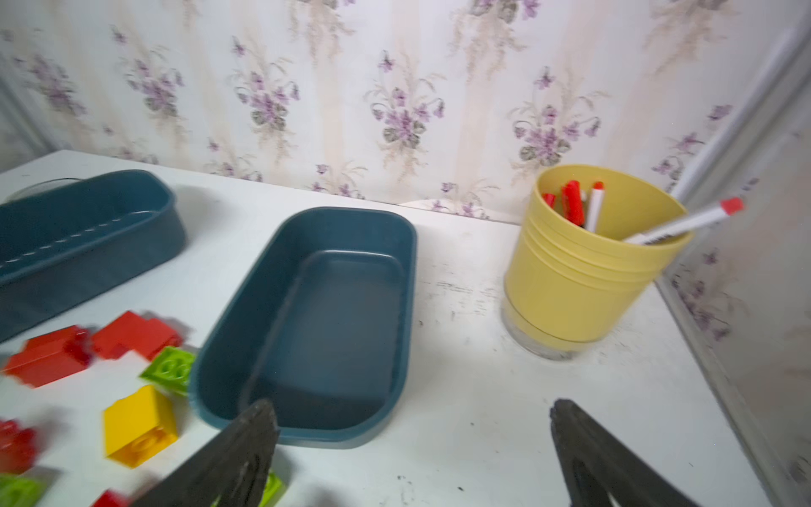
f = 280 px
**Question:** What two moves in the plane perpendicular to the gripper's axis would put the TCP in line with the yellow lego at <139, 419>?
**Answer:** 0.207 meters to the left / 0.119 meters down

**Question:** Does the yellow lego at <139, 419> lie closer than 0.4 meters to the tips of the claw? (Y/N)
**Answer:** Y

